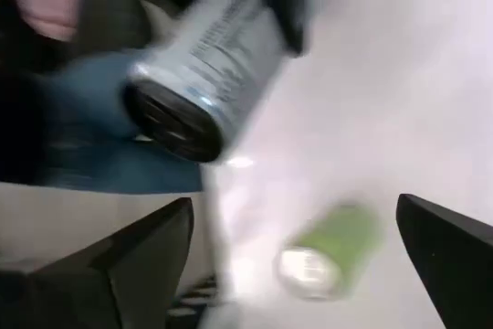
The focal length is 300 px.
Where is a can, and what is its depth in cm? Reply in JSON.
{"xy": [319, 260], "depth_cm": 26.1}
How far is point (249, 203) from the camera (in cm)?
46.2
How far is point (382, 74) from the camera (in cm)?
31.7
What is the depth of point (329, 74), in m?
0.351
